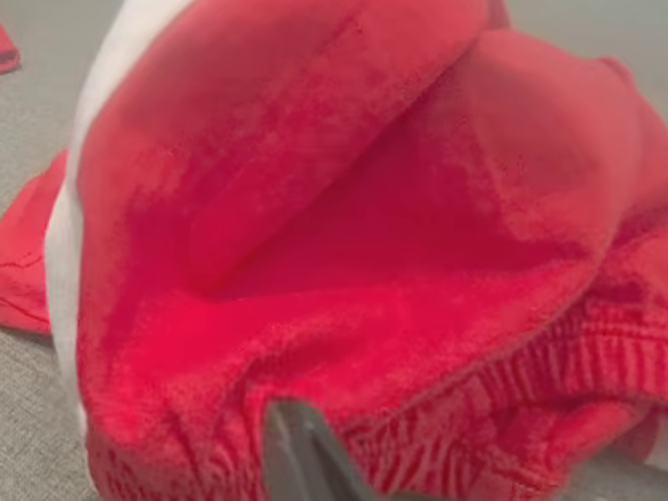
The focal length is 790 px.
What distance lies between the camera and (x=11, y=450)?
0.19 metres

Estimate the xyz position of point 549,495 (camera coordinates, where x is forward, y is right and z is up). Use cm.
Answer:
(18.7, 4.4, -5.3)

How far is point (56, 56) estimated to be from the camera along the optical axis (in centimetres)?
39.2

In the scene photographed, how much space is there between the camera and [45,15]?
0.45 m

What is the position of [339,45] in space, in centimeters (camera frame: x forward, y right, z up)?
(12.9, 0.0, 3.2)

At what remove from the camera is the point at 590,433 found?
0.611 ft

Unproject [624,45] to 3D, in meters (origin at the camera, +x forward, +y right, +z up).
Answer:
(0.664, 0.201, 0.148)

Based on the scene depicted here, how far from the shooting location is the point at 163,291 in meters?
0.14

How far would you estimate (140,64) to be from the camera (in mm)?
123

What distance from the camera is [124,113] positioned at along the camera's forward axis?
0.409 feet

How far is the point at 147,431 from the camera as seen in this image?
132 millimetres

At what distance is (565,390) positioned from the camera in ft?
0.61
